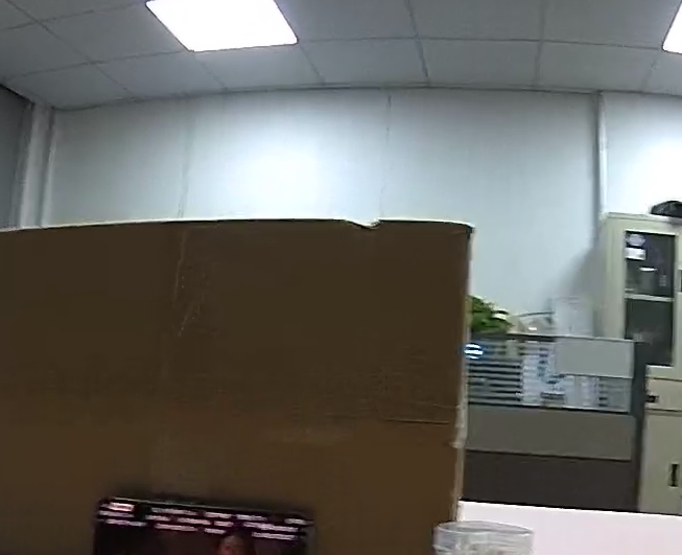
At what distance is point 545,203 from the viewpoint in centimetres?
428.3

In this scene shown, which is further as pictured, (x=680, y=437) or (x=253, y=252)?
(x=680, y=437)

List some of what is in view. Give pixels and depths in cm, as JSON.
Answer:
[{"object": "big cardboard box", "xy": [211, 412], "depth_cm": 55.7}]

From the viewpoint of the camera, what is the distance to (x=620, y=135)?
4227mm

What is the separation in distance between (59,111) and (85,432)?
4949mm

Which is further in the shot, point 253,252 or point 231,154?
point 231,154

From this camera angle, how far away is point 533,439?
2399 millimetres

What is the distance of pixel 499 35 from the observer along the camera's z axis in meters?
3.765

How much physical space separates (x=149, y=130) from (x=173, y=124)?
0.544 ft

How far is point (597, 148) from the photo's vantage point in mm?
4280

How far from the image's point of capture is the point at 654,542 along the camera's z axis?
0.827m

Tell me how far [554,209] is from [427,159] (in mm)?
769

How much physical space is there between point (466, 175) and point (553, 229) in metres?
0.576

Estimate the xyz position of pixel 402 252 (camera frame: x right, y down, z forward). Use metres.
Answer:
(0.043, -0.018, 0.552)

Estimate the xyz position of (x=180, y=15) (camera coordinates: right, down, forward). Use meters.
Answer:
(-0.786, -1.333, 3.693)

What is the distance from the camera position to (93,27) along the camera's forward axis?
382.3 centimetres

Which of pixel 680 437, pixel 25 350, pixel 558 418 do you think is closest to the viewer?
pixel 25 350

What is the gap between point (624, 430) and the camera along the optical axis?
7.668 ft
